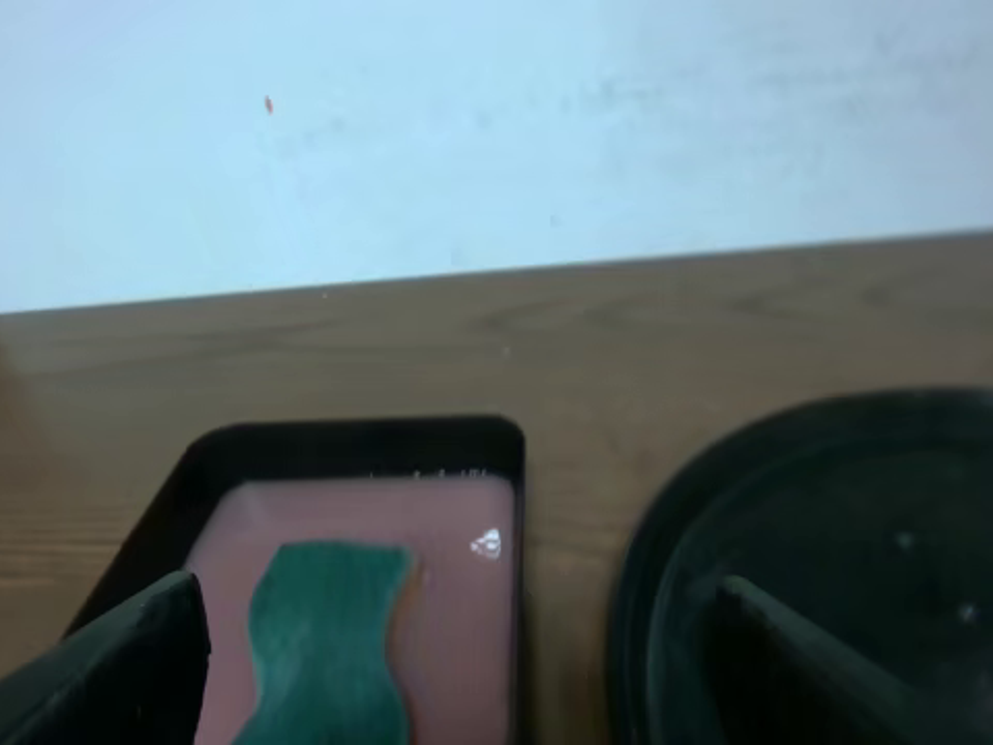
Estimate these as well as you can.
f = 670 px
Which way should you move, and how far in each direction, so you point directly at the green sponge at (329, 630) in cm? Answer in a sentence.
The gripper is lined up with the green sponge at (329, 630) once it moves 5.0 centimeters left and 14.0 centimeters down.
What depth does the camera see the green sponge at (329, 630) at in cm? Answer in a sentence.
Looking through the camera, the green sponge at (329, 630) is about 27.1 centimeters away.
